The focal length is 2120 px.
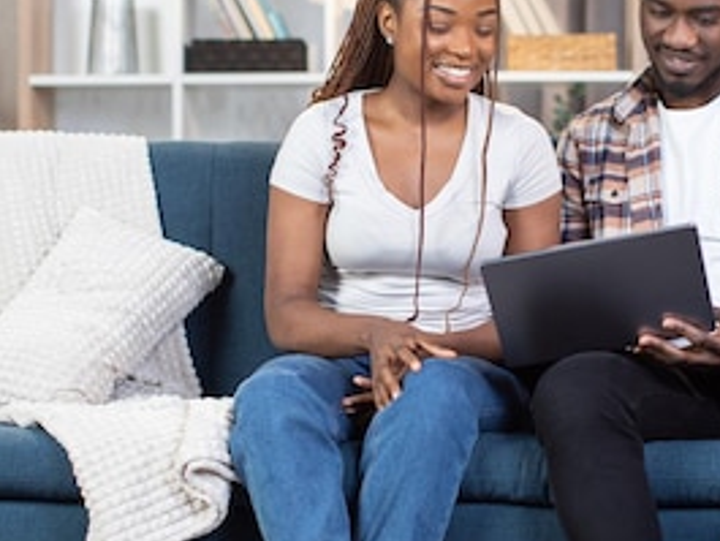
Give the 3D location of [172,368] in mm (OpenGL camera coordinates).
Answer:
(-267, -140, -3031)

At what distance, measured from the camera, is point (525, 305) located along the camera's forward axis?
252 centimetres

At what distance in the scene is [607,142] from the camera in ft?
9.25

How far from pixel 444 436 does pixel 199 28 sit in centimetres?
306

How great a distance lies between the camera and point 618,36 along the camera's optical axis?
5.06m

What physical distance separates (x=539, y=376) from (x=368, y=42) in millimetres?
505

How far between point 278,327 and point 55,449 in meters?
0.32

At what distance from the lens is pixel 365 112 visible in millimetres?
2801

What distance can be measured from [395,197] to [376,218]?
1.6 inches

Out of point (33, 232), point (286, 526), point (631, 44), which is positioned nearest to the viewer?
point (286, 526)

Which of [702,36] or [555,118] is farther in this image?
[555,118]

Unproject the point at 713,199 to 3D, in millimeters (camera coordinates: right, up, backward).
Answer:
(457, 92, -2724)

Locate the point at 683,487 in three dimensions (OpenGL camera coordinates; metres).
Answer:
(0.38, -0.25, -2.46)

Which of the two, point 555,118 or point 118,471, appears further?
point 555,118

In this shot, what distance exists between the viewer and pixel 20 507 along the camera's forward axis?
2612 millimetres

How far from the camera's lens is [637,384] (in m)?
2.47

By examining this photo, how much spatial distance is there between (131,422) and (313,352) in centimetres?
25

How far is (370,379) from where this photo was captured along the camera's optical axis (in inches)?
102

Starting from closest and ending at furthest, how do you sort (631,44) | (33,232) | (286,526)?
(286,526) < (33,232) < (631,44)

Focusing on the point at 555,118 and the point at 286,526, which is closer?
the point at 286,526

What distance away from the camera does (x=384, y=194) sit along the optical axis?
2.73m

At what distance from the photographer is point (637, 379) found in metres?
2.48

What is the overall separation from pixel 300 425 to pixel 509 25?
106 inches
